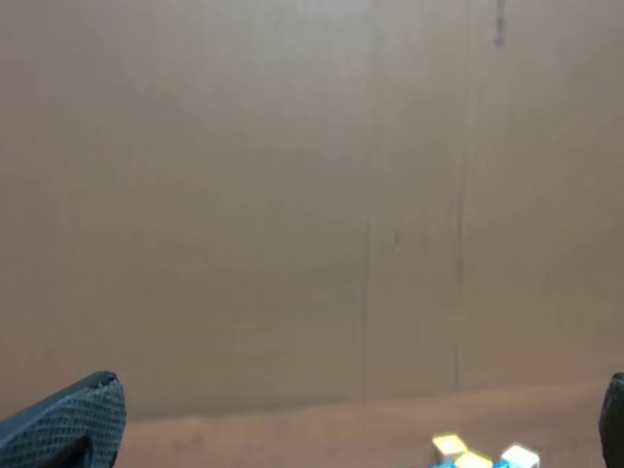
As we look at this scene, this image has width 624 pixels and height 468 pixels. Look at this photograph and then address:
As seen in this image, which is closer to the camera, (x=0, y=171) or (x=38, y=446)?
(x=38, y=446)

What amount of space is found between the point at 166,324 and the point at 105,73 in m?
0.333

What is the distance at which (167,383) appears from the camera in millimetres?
646

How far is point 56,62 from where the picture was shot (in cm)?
59.4

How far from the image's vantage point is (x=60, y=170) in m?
0.610

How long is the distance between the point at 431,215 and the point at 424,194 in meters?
0.033

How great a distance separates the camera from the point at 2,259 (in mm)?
618

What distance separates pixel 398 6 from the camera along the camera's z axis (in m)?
0.619

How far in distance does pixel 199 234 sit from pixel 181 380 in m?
0.205

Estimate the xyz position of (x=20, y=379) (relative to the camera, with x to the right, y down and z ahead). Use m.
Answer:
(-0.382, 0.191, 0.634)

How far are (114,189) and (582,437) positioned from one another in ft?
2.043

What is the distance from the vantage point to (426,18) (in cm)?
62.5

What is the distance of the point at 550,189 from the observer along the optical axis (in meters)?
0.671

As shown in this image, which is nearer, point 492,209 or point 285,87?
point 285,87

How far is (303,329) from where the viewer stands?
25.73 inches

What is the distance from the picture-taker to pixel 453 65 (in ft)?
2.086

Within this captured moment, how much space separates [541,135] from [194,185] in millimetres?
513

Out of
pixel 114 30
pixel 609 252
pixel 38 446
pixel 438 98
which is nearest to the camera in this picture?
pixel 38 446

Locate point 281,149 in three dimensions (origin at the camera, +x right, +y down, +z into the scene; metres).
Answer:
(-0.040, -0.115, 0.626)

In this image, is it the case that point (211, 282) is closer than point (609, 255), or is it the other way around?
point (211, 282)

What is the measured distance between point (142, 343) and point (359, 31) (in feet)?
1.698

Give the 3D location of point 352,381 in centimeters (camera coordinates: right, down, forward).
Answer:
(6.1, 21.8, 66.8)

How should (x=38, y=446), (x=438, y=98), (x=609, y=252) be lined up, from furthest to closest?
1. (x=609, y=252)
2. (x=438, y=98)
3. (x=38, y=446)
